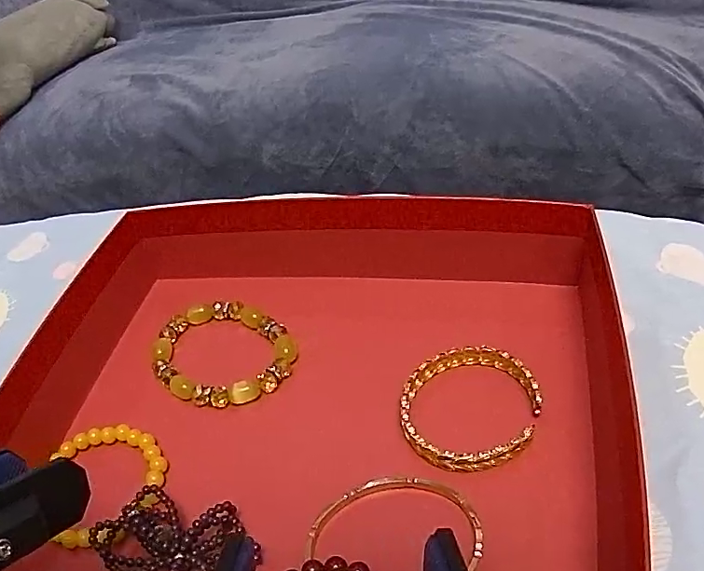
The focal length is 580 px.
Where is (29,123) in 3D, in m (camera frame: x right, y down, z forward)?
(-0.549, -0.311, 0.873)

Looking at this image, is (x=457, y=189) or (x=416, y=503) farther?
(x=457, y=189)

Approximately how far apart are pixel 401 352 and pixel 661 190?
60.2 cm

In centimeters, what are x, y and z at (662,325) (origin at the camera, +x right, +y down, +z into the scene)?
(14.8, 1.3, 24.8)

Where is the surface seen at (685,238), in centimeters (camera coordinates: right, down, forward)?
(19.3, -3.6, 29.9)

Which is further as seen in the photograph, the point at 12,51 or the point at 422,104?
the point at 12,51

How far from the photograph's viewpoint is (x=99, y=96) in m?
0.850

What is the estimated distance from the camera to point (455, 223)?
268mm

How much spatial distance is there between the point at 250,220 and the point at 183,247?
46mm

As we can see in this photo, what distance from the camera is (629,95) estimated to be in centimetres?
65.1

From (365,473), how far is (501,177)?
59.4cm

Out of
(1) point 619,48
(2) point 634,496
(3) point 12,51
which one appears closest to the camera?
(2) point 634,496

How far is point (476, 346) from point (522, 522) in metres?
0.088

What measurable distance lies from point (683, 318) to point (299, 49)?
2.326 ft

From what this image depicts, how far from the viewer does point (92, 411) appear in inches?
10.01

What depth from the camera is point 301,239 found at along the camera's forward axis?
0.291 m

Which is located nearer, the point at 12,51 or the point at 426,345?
the point at 426,345

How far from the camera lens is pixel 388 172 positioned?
0.759 metres

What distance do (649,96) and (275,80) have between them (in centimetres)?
49.2

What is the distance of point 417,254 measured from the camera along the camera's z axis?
0.284 m

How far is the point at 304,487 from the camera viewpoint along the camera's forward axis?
208 mm

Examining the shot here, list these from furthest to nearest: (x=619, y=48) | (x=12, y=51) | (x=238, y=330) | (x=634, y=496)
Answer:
1. (x=12, y=51)
2. (x=619, y=48)
3. (x=238, y=330)
4. (x=634, y=496)

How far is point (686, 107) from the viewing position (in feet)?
2.083
